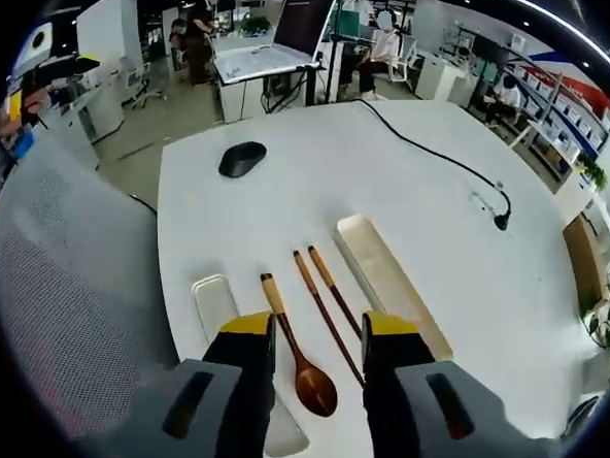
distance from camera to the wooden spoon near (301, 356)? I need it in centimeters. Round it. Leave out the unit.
22
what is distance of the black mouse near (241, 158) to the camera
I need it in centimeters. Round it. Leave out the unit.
37
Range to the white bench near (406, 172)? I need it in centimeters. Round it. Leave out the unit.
41
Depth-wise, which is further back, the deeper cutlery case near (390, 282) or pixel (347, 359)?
deeper cutlery case near (390, 282)
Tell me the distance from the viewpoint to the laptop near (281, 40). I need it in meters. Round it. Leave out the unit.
0.57
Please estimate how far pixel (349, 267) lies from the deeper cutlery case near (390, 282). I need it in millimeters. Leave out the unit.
59
